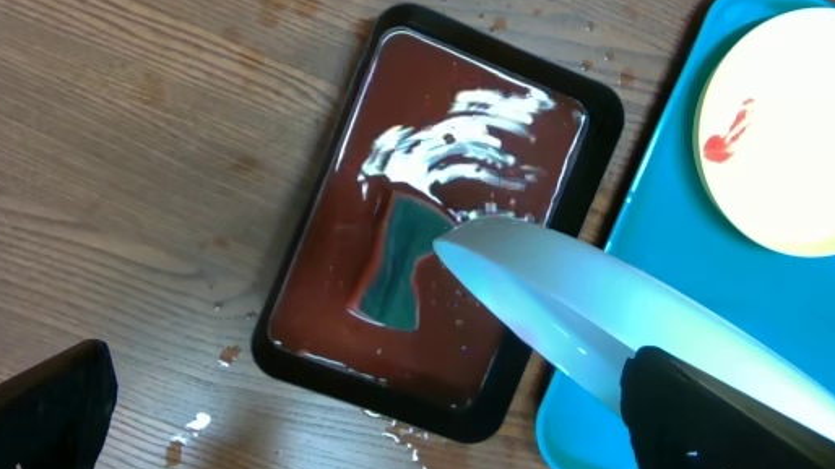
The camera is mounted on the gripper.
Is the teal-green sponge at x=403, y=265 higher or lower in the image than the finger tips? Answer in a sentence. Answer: The teal-green sponge at x=403, y=265 is higher in the image.
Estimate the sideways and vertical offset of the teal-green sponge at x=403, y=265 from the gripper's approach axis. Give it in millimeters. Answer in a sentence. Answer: In the gripper's frame, pointing the fingers straight at the teal-green sponge at x=403, y=265 calls for a shift of 24 millimeters to the right and 156 millimeters down.
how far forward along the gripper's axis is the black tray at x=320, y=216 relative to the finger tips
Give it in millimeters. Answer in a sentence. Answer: The remaining forward travel before the fingers are even with the black tray at x=320, y=216 is 268 millimeters.
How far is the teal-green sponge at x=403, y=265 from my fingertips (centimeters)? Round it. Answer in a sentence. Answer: The distance separating the teal-green sponge at x=403, y=265 from the fingertips is 30 centimeters.
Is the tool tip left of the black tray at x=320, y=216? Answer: No
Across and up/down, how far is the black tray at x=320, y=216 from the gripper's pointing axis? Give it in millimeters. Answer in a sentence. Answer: The sideways and vertical offset from the gripper's axis to the black tray at x=320, y=216 is 37 millimeters to the left and 120 millimeters down.
